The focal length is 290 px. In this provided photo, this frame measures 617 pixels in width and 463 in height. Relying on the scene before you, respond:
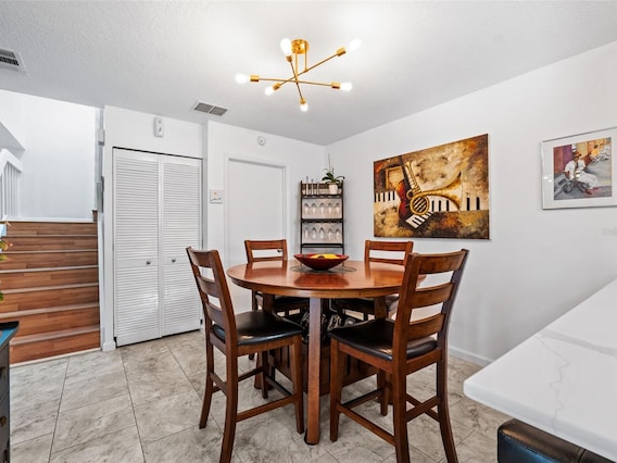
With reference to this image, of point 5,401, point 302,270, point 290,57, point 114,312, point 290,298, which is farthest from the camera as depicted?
point 114,312

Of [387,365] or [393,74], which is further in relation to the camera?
[393,74]

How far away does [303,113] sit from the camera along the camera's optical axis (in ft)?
10.2

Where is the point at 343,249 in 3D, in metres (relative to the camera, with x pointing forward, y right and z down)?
(3.96, 0.46, 0.24)

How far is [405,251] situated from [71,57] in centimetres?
286

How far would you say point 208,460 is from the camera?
1469mm

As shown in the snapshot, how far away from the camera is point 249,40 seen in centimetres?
188

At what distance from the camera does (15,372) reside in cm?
231

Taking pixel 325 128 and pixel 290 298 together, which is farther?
pixel 325 128

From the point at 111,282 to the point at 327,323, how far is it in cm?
220

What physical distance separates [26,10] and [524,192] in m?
3.50

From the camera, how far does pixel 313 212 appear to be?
391 cm

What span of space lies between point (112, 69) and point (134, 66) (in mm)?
182

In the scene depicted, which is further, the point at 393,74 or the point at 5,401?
the point at 393,74

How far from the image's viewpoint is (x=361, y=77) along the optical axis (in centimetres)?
240

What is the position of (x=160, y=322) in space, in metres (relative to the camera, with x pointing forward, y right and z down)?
(3.09, -1.61, 0.99)

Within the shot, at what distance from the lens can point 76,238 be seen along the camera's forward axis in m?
3.61

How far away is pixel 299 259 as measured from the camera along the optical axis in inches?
78.9

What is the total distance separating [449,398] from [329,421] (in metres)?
0.90

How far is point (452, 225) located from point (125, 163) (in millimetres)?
3270

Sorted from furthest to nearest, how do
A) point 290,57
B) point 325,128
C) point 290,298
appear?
point 325,128, point 290,298, point 290,57

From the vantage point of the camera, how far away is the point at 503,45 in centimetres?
201

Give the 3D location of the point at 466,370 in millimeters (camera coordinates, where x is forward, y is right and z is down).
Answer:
(2554, 1332, 1176)
